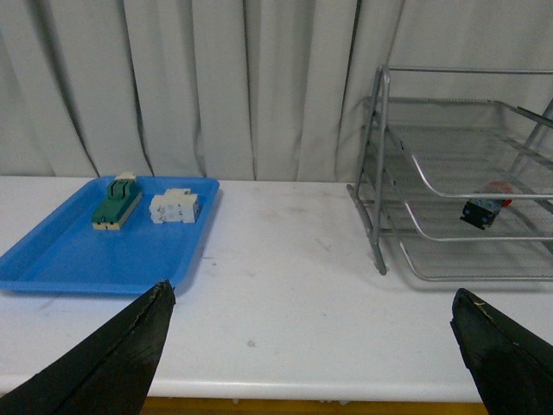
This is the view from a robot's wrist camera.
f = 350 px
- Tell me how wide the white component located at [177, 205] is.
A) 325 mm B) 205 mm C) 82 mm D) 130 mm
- C
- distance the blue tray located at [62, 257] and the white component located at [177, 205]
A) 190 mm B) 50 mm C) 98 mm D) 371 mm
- A
